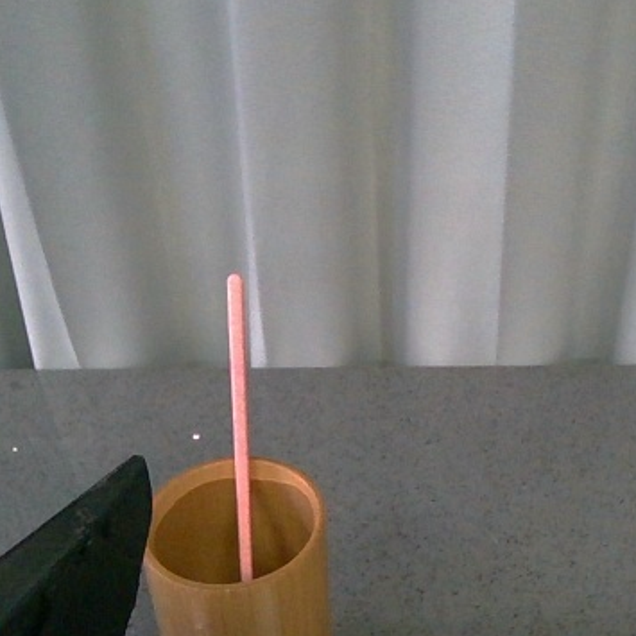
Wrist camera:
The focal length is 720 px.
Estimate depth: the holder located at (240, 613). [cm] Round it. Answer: 28
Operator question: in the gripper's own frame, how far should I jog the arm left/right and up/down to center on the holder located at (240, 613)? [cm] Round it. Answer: left: 6 and down: 17
